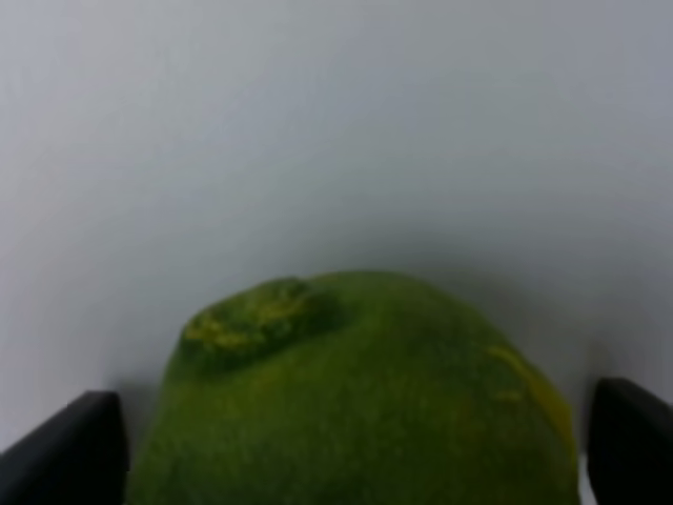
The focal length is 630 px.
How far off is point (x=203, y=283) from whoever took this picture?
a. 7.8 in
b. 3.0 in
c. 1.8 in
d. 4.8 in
d. 4.8 in

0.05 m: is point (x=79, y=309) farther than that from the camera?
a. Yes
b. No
a. Yes

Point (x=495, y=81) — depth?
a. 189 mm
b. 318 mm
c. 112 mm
c. 112 mm

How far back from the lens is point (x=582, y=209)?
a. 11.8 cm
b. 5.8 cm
a. 11.8 cm

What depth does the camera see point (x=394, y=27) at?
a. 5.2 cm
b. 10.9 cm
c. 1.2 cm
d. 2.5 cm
b. 10.9 cm

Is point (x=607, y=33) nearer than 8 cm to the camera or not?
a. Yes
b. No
b. No

